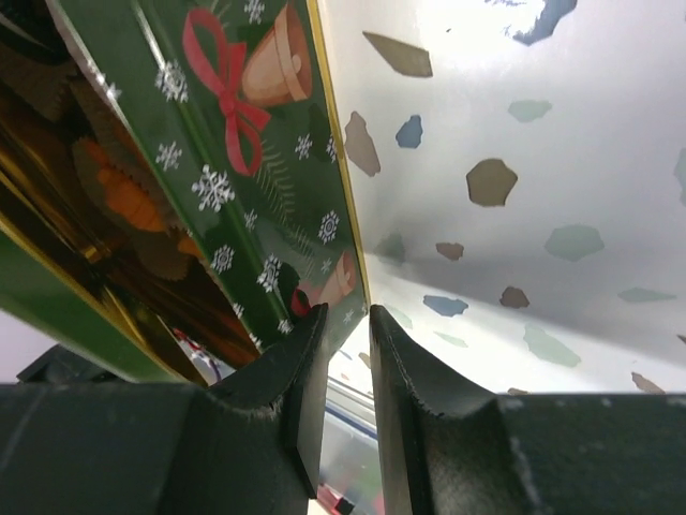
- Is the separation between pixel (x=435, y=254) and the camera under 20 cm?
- Yes
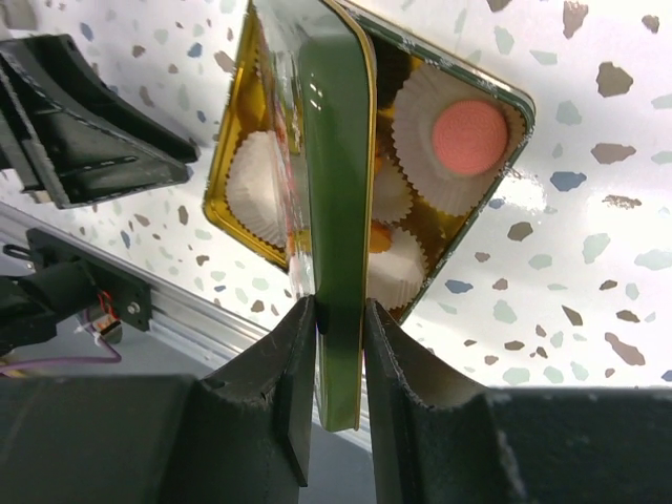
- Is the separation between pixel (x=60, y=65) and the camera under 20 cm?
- No
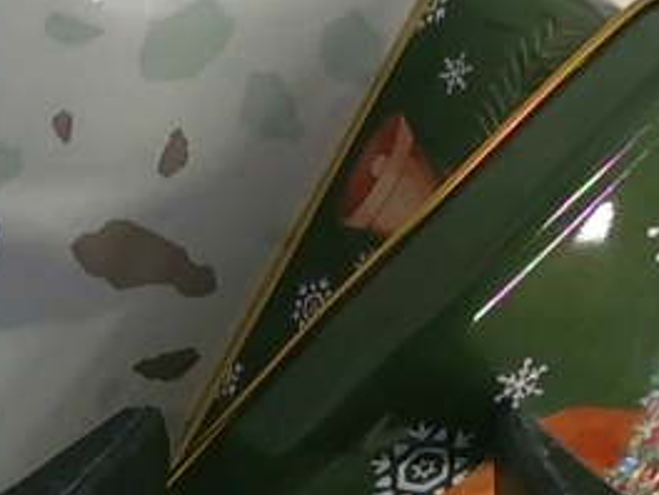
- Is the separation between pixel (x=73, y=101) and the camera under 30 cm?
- Yes
